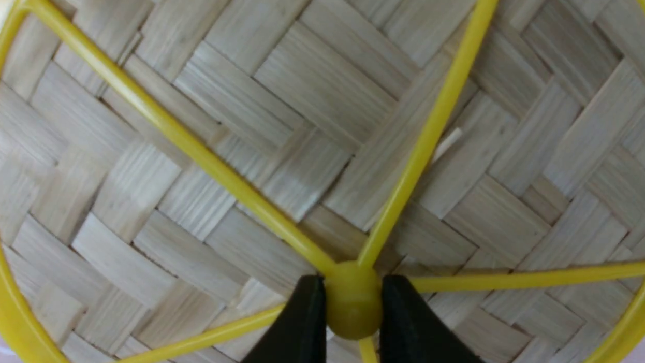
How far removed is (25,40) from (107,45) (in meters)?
0.022

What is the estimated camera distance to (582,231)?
0.139m

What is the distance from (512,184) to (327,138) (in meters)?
0.055

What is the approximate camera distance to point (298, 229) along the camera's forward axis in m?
0.139

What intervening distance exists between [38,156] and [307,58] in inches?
3.24

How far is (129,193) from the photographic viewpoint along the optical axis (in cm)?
14.0

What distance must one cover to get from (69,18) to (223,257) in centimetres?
7.7

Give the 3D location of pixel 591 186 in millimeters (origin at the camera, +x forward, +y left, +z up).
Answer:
(135, -78, -1)

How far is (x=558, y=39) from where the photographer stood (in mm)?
123

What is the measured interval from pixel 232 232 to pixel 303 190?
26 millimetres

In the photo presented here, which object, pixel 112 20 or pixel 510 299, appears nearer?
pixel 112 20

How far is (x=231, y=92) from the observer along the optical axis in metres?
0.128

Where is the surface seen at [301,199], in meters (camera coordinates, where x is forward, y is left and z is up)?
(0.137, 0.006, -0.005)

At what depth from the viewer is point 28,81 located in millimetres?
130

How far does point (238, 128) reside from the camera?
13.1 cm

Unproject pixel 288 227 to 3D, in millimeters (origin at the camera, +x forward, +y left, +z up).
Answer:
(136, 10, -13)

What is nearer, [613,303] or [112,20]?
[112,20]

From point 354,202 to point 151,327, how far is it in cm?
8.0

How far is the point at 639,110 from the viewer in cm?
13.0

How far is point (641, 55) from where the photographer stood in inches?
4.90
